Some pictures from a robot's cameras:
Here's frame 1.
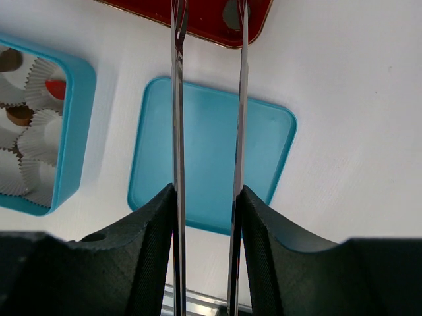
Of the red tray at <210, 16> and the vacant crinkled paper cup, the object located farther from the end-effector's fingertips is the vacant crinkled paper cup.
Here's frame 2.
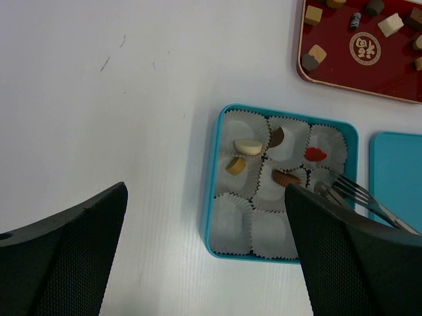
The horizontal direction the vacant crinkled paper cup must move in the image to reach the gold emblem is right.
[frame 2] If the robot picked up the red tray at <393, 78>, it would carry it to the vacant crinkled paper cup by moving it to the left in the frame.
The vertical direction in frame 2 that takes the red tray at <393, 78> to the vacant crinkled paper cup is down.
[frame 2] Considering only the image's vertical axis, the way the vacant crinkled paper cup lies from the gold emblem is down.
